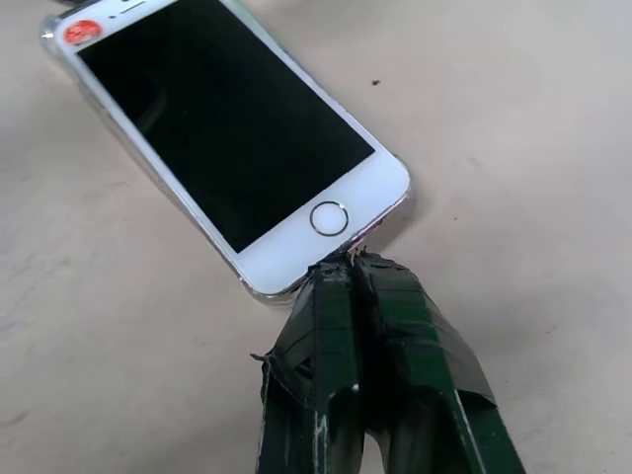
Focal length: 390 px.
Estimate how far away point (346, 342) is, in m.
0.06
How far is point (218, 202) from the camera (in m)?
0.11
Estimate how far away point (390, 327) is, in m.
0.06
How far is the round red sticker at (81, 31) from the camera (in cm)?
11.9
